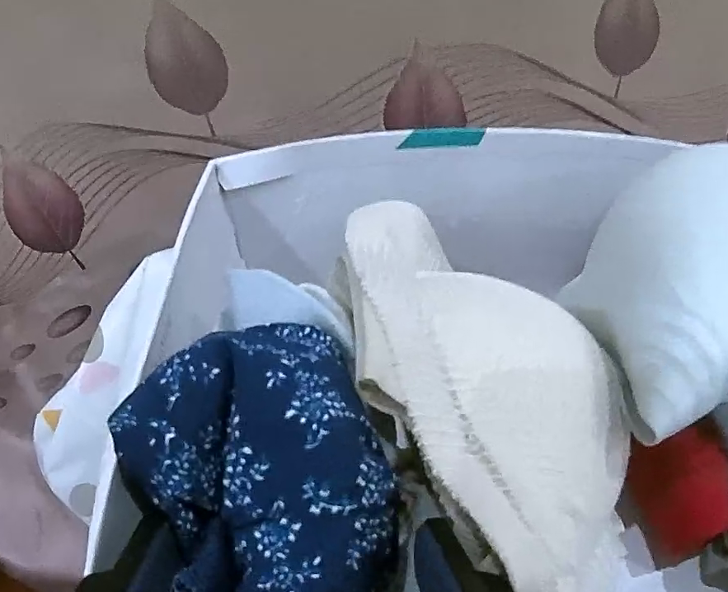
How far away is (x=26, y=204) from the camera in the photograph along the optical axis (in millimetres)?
320

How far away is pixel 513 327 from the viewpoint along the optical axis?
0.136m

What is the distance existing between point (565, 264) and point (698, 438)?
0.126m

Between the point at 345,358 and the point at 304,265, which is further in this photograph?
the point at 304,265

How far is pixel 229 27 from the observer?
0.899 feet

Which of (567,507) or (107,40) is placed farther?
(107,40)

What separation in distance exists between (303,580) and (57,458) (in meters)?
0.371

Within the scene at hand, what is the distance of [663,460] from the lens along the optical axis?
0.175m

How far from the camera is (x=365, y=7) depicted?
0.899ft

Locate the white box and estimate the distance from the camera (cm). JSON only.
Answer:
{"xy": [465, 208], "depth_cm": 24.8}

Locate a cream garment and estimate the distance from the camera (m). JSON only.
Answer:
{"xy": [490, 406], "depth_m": 0.119}

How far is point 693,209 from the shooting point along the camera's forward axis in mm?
132

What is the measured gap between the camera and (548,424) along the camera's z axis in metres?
0.120

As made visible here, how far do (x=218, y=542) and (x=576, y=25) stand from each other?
1.144ft

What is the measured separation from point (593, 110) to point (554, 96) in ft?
0.120

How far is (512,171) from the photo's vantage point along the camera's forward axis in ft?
0.768

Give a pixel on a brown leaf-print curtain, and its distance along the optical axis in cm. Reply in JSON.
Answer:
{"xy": [219, 26], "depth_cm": 27.3}

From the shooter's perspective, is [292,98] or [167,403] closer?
[167,403]

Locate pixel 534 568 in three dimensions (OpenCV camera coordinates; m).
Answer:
(0.039, 0.057, 0.095)

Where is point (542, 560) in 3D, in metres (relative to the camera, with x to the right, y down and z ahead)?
(0.042, 0.056, 0.097)
